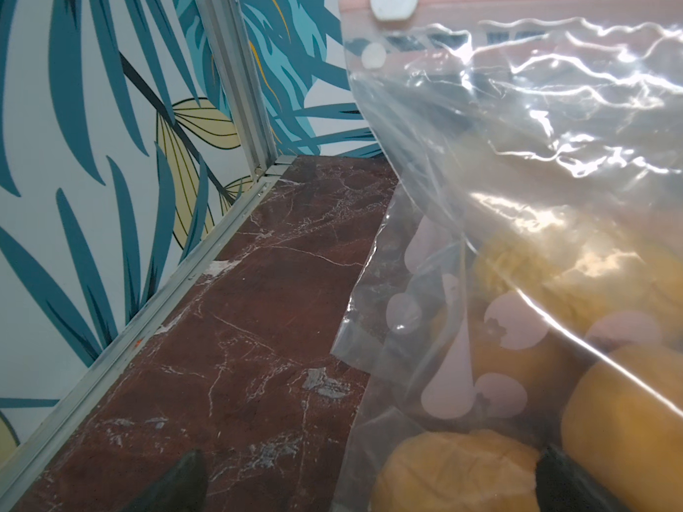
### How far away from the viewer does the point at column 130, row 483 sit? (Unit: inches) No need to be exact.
7 inches.

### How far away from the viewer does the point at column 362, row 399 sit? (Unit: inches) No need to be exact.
8 inches.

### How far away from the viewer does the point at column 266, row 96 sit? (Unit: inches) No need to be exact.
18 inches.

